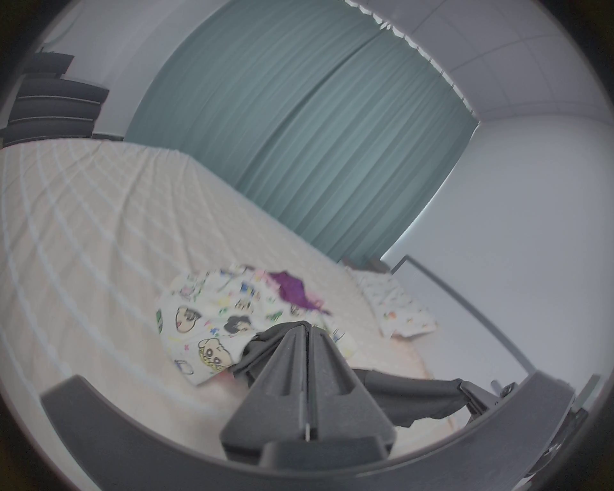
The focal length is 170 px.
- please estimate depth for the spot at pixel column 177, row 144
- about 4.0 feet
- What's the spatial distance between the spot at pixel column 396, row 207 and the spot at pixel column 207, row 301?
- about 5.9 feet
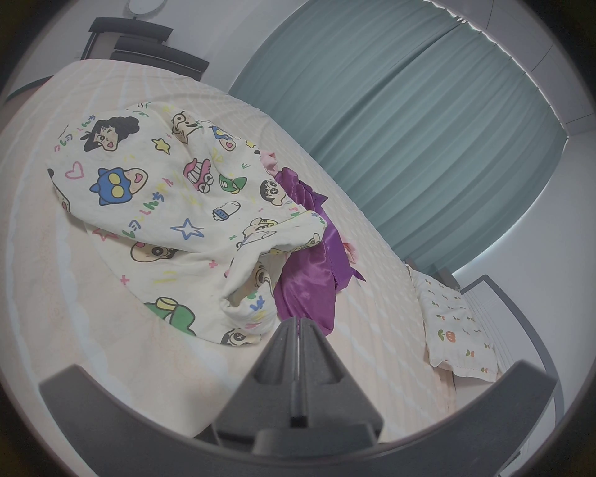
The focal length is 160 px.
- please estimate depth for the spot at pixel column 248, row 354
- about 0.4 feet
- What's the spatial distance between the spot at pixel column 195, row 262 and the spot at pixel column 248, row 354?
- about 0.3 feet
